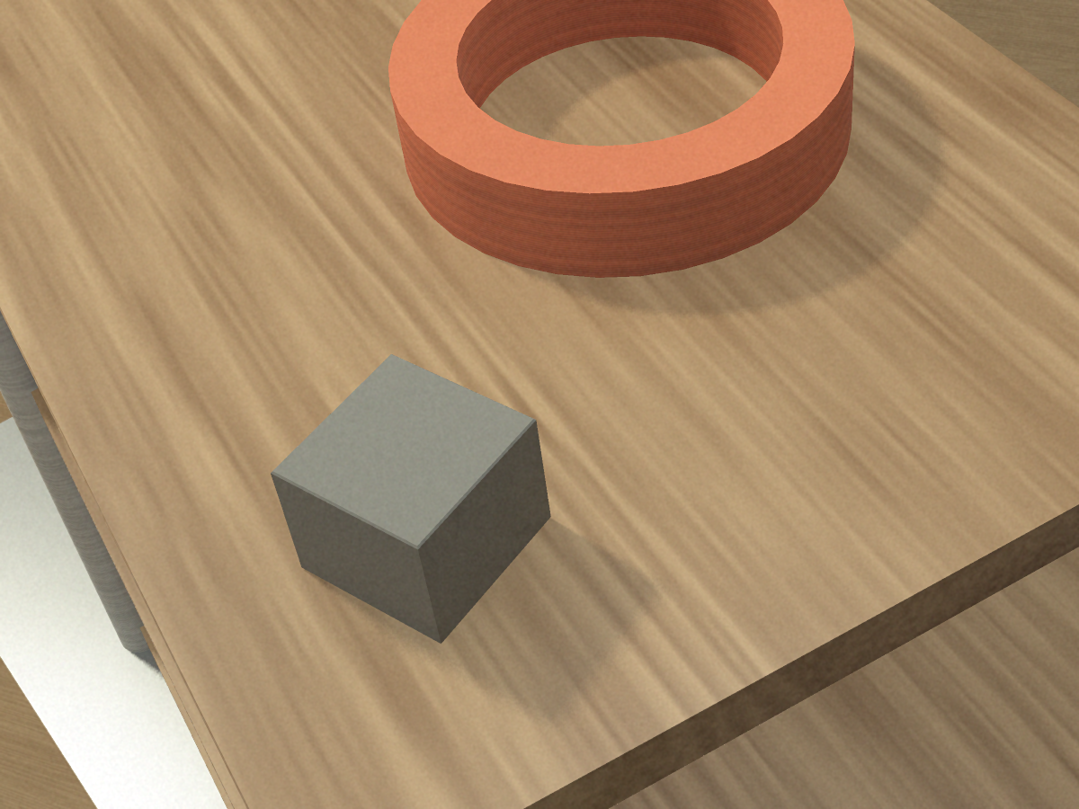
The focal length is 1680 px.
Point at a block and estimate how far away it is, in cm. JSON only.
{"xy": [414, 495], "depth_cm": 29.6}
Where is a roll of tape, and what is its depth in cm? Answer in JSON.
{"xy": [621, 187], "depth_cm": 35.6}
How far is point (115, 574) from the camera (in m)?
0.631
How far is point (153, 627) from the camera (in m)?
0.486
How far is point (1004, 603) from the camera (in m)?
0.462
